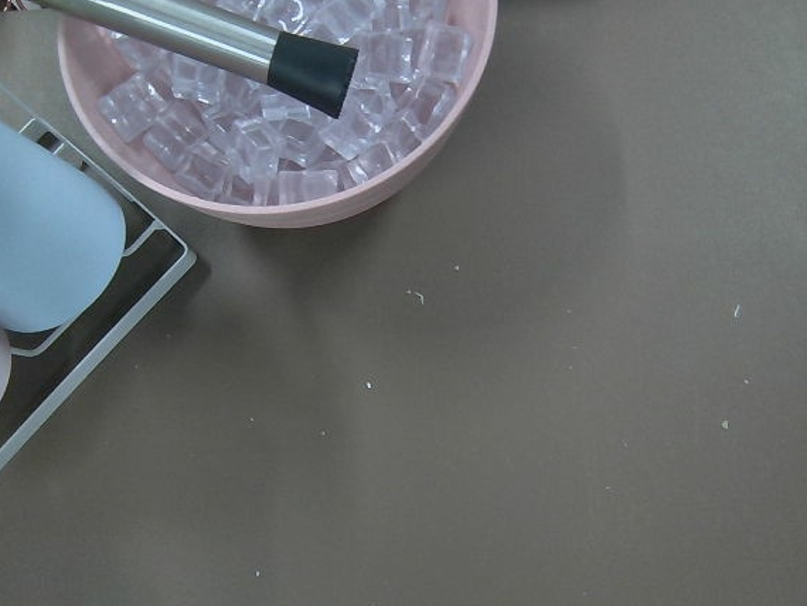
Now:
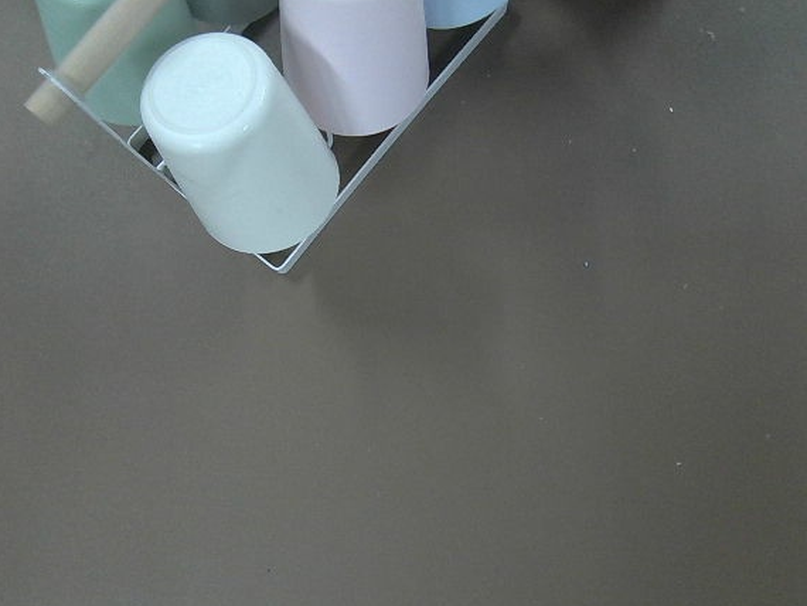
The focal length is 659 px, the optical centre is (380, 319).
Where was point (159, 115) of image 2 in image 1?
out of view
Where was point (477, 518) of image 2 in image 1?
out of view
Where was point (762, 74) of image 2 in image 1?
[475, 345]
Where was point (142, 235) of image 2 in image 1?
out of view
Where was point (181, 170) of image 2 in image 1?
out of view
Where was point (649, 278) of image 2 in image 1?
[329, 595]
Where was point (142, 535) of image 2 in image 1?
out of view
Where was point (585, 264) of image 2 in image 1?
[257, 574]
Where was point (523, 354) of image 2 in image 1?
out of view
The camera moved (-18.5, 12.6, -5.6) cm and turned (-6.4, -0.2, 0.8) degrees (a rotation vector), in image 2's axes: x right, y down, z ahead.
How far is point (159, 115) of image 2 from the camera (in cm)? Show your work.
Same point in image 1: out of view, so can't triangulate
Estimated depth ≈ 26.1 cm
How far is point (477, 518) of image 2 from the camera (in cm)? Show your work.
Same point in image 1: out of view, so can't triangulate
Estimated depth ≈ 39.0 cm
